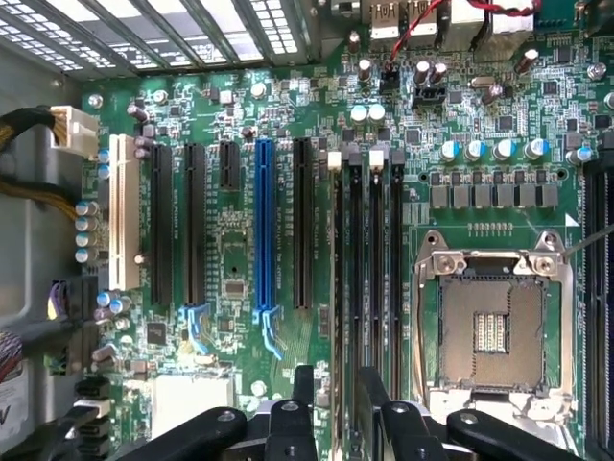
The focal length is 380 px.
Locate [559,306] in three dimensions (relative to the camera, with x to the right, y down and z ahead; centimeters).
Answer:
(12.7, 3.6, 18.7)

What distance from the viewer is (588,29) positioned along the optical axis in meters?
0.185

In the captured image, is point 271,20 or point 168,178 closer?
point 271,20

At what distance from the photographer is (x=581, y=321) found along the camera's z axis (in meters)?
0.185

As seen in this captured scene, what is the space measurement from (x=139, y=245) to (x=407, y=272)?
0.152 meters

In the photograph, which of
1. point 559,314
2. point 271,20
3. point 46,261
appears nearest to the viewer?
point 271,20

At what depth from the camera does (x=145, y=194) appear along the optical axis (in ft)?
0.722

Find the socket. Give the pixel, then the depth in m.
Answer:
(491, 327), 0.191 m

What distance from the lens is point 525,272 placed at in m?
0.188

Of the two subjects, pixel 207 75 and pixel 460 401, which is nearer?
pixel 460 401

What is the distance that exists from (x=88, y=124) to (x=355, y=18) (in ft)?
0.524

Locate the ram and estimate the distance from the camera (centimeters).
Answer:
[338,288], 20.2 centimeters

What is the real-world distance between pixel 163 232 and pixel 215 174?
4.4 cm

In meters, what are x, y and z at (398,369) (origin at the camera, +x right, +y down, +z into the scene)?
(0.048, 0.070, 0.196)

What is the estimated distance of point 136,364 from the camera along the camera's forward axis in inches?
8.64

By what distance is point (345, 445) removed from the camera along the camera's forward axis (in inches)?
7.73

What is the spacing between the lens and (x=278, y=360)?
209 millimetres

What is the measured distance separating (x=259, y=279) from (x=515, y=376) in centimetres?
13.9

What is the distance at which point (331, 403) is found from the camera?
20.2cm
